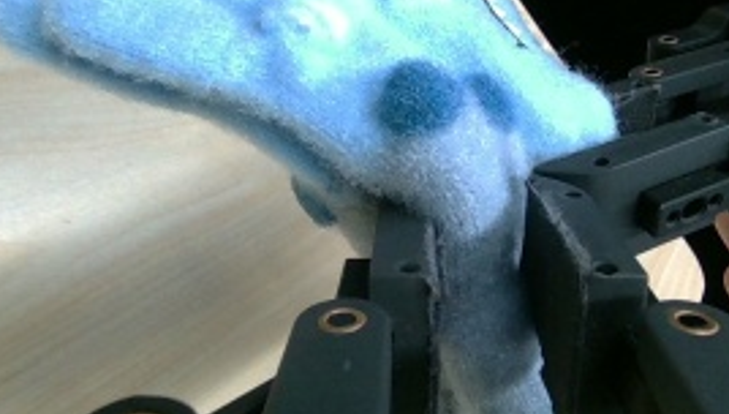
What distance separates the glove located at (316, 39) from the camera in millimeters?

Around 92 mm.

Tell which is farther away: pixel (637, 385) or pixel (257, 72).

Pixel (257, 72).

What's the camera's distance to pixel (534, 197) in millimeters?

Around 93 mm.

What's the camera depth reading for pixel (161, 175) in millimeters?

Around 206 mm.

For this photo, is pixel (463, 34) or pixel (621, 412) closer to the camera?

Pixel (621, 412).

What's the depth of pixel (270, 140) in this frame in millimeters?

Around 98 mm.

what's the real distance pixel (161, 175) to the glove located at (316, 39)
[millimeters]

Around 129 mm.

